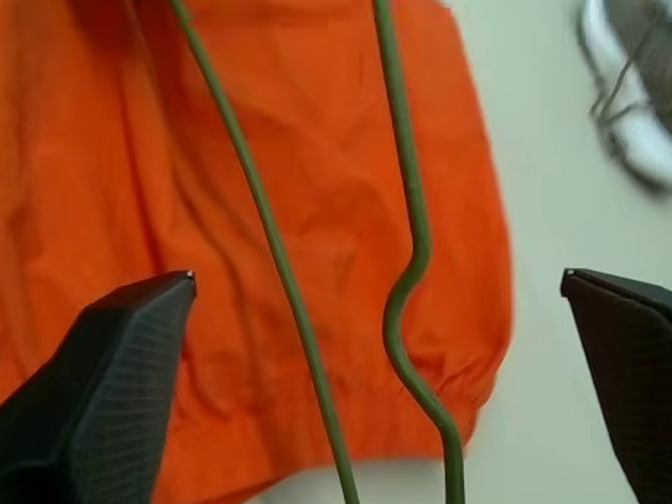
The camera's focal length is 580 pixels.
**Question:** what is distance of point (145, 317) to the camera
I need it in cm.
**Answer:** 7.7 cm

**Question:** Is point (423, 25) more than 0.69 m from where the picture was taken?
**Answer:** no

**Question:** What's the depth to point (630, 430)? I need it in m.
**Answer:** 0.082 m

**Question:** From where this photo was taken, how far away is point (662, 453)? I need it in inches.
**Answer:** 3.0 in

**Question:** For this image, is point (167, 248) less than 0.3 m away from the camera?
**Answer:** yes

